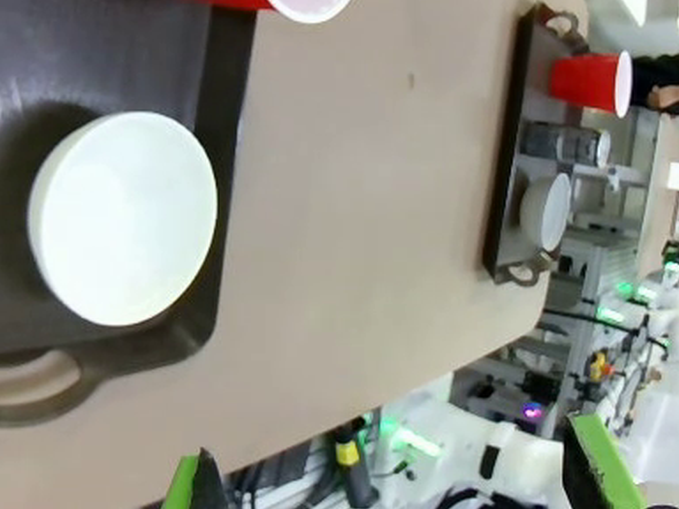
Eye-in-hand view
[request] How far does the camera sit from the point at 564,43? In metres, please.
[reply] Roughly 1.015 m.
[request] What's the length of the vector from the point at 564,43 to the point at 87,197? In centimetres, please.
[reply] ~93.3 cm
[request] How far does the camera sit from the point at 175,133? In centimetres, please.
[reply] Looks like 34.9 cm.
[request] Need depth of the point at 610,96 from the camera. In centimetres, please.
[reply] I'd say 93.3 cm.
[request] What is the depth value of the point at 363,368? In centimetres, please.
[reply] The point at 363,368 sits about 81.6 cm away.
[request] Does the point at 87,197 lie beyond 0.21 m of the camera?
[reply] Yes.
